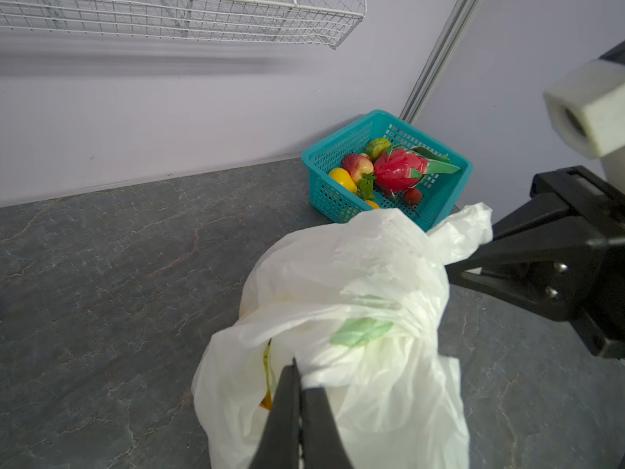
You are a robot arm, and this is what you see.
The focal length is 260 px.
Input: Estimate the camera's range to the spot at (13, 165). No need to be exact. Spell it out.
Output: fifteen inches
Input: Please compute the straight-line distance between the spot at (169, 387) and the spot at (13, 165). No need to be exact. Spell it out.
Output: sixteen inches
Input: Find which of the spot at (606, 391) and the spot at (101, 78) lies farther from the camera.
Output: the spot at (606, 391)
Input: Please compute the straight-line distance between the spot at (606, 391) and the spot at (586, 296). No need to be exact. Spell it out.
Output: nineteen inches
